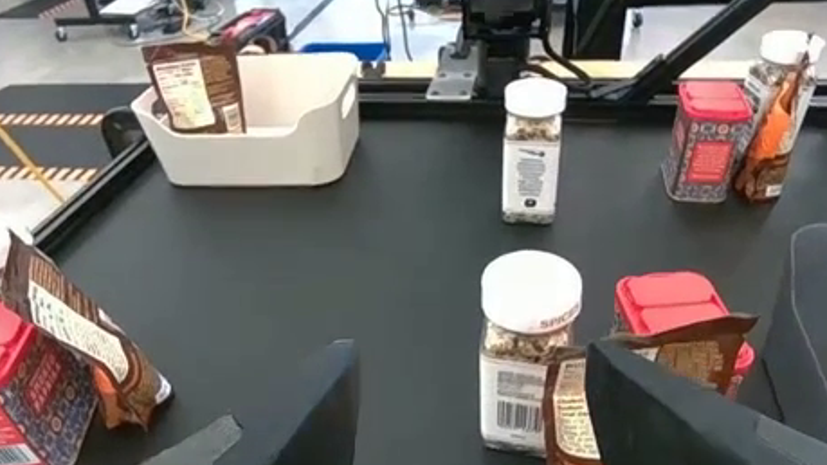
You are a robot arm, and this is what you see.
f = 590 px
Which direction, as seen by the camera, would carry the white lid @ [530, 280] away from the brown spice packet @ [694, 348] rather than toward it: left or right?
left
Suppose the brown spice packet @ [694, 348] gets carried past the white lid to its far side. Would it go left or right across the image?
left
